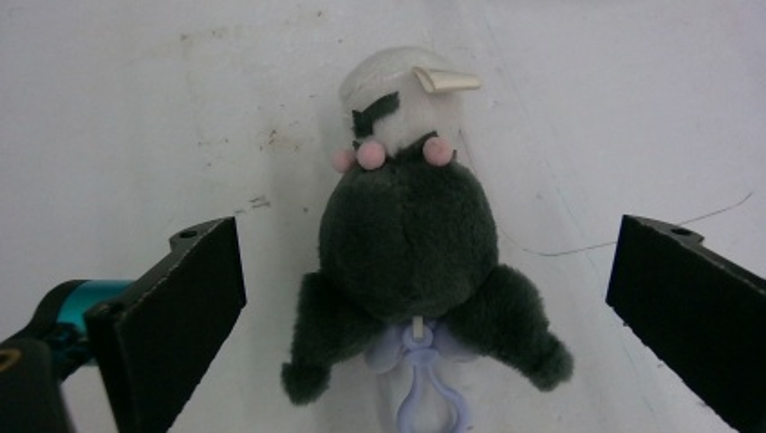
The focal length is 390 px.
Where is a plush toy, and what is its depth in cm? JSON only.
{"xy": [411, 267], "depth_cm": 12.1}
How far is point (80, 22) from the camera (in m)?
0.198
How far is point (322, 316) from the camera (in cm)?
13.2
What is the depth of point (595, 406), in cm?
15.9
